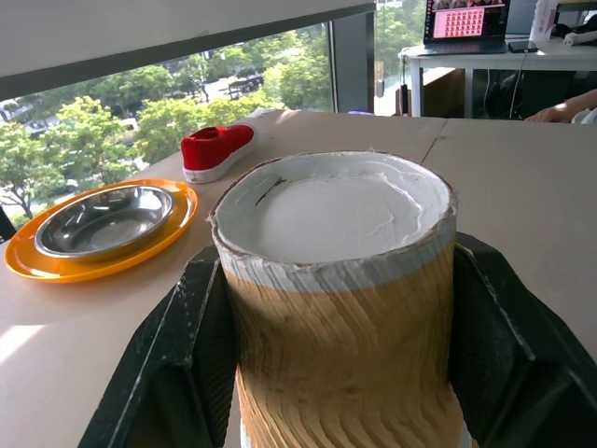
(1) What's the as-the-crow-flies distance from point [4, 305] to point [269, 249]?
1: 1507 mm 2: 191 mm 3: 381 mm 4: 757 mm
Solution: 3: 381 mm
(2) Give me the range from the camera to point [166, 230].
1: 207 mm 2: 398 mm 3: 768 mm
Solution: 2: 398 mm
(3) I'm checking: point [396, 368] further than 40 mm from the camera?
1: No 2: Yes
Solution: 2: Yes
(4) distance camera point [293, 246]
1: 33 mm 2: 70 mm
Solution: 2: 70 mm
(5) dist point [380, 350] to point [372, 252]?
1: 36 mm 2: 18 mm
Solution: 2: 18 mm
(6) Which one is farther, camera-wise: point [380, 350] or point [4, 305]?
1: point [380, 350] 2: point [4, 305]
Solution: 2: point [4, 305]
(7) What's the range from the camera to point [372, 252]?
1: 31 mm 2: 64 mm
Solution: 2: 64 mm
